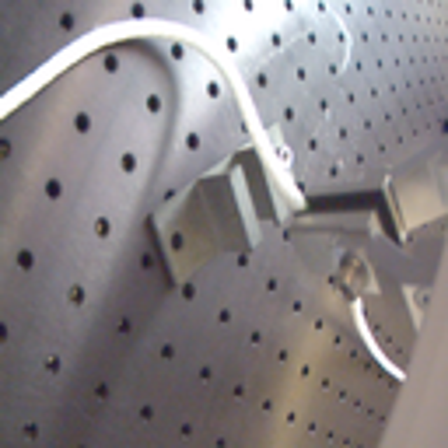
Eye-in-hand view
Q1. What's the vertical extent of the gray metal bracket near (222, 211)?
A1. 3.0 cm

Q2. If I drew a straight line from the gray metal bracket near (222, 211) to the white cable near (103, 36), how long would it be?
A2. 8.0 cm

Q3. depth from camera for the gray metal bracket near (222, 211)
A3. 16.9 cm

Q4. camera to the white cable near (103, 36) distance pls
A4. 14.3 cm

